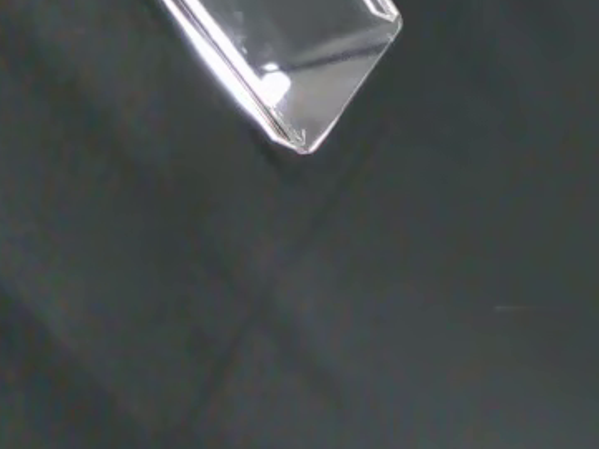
What depth would a depth sensor at the camera report for the rack at pixel (287, 40), in mm?
418 millimeters
which one is more distant point (170, 100) or point (379, 156)
point (379, 156)
Distance of point (123, 35) from the lens, in mm?
367 millimeters
Depth to point (166, 426), please. Use mm.
367 millimeters
Tell me the distance from the viewpoint to point (118, 280). Use mm.
358 millimeters
Find the depth of point (218, 337). Use mm.
385 millimeters
From this vantage point, how far off is point (161, 14), in mm?
379 millimeters
Taking depth into account, what's the distance between the rack at pixel (287, 40) and point (170, 100), in mm?
66 millimeters
